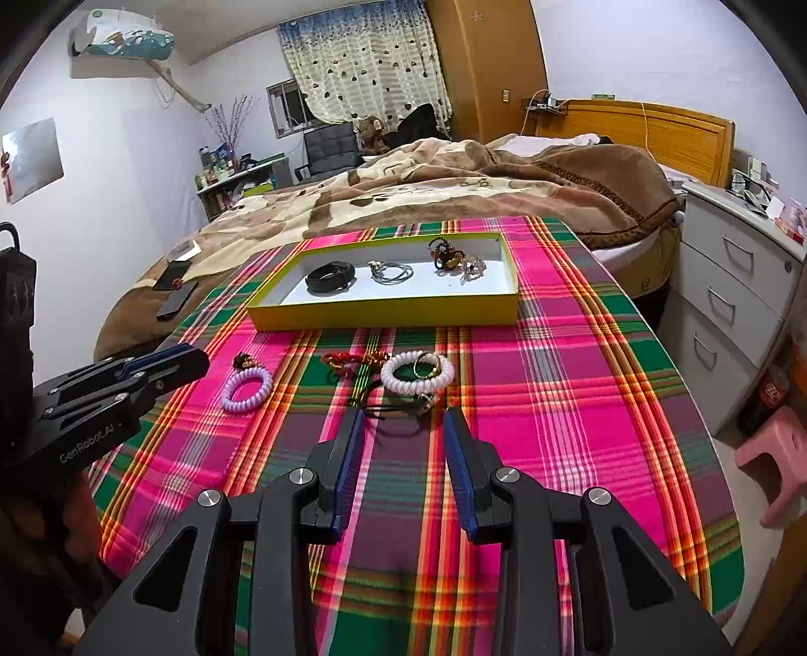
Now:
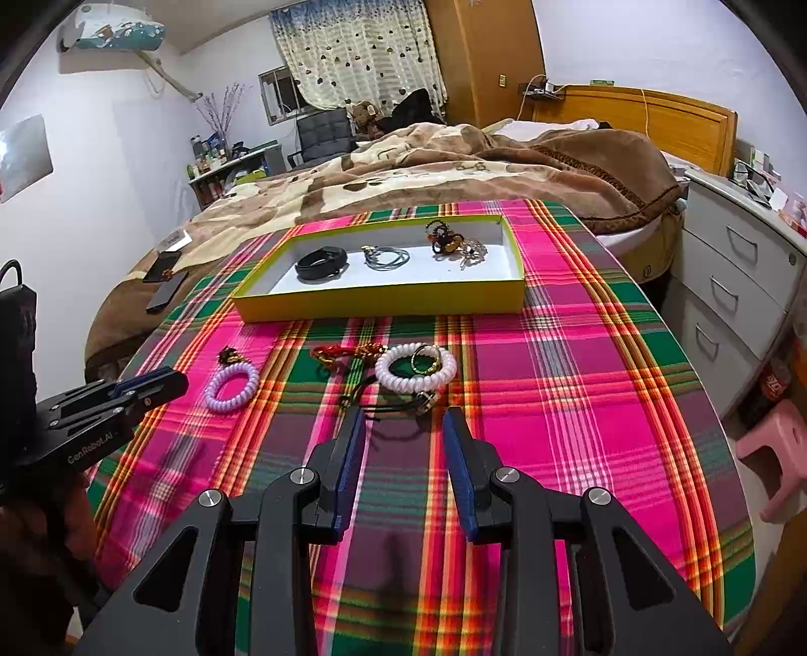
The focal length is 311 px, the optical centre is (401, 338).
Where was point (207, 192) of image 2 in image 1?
[215, 203]
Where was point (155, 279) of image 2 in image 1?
[165, 287]
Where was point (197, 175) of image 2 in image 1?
[205, 186]
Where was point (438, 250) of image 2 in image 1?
[439, 266]
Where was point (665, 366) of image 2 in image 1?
[651, 371]
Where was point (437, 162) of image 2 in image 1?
[441, 178]
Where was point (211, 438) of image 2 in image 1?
[226, 435]
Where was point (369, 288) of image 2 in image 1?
[375, 301]
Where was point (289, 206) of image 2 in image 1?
[297, 220]
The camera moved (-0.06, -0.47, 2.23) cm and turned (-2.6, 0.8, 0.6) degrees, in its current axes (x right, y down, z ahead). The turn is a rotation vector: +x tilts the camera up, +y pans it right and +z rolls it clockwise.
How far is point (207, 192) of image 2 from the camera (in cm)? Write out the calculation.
In image 1: (215, 203)
Lens distortion: too large to triangulate
Depth by eye ≈ 205.2 cm
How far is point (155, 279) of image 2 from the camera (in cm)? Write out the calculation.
In image 1: (165, 287)
Lens distortion: too large to triangulate
Depth by eye ≈ 64.4 cm
